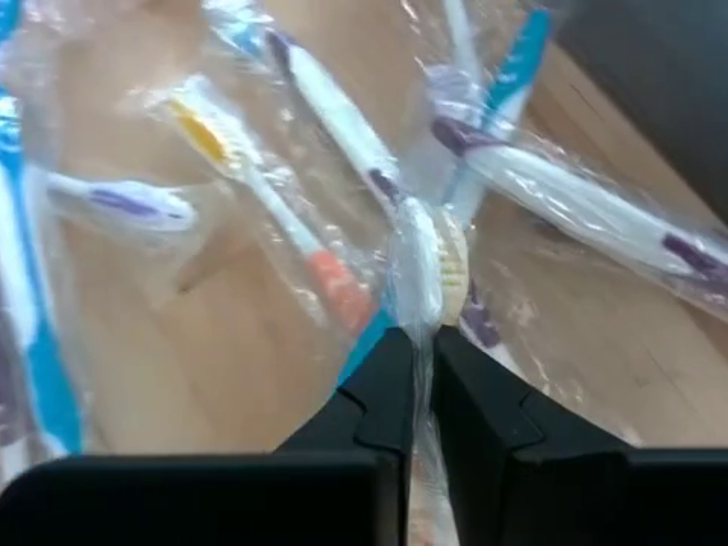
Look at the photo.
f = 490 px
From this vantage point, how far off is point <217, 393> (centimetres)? 15.1 cm
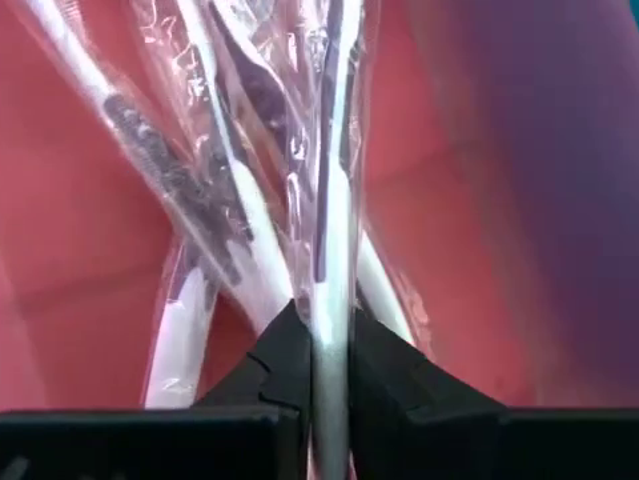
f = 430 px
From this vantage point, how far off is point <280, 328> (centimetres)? 8.7 cm
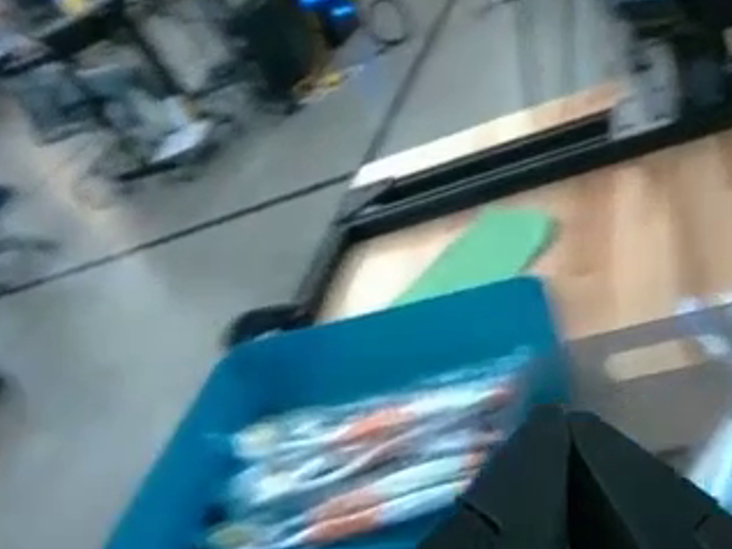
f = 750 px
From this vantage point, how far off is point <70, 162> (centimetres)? 554.2 cm
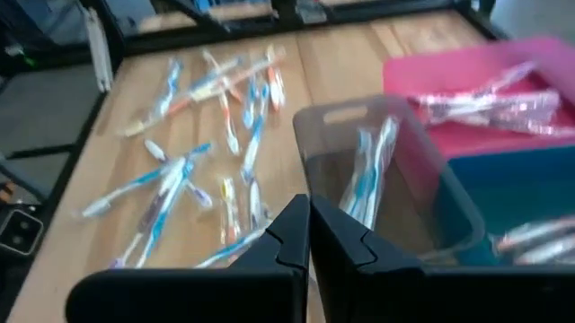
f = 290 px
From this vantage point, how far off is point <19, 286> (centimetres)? 32.7 cm
